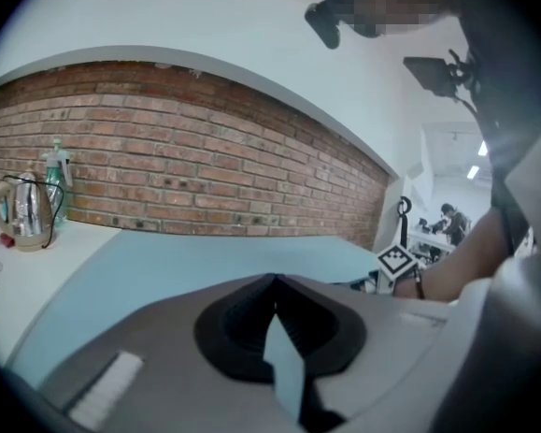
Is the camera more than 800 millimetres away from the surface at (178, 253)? No
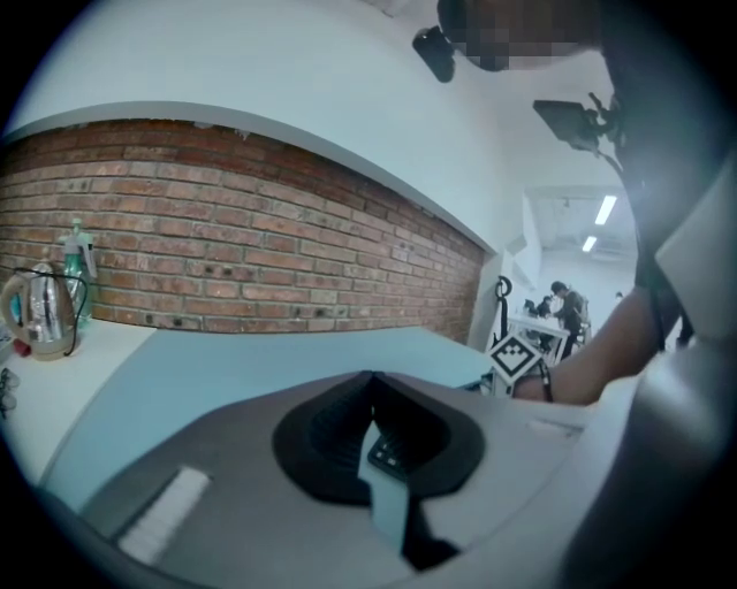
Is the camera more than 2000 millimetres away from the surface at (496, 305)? No
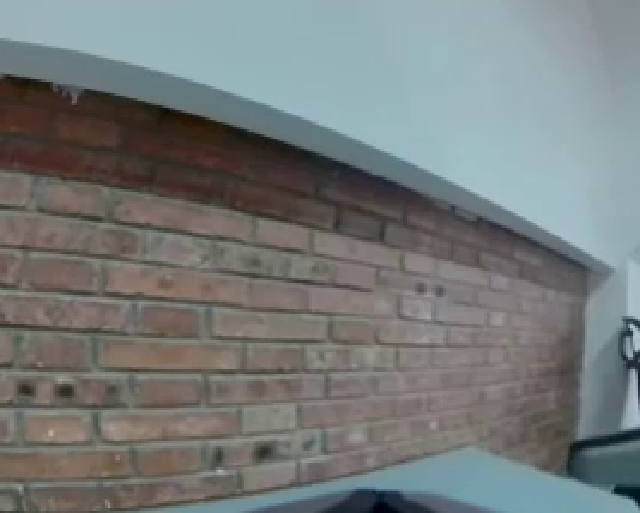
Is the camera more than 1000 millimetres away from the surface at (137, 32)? No
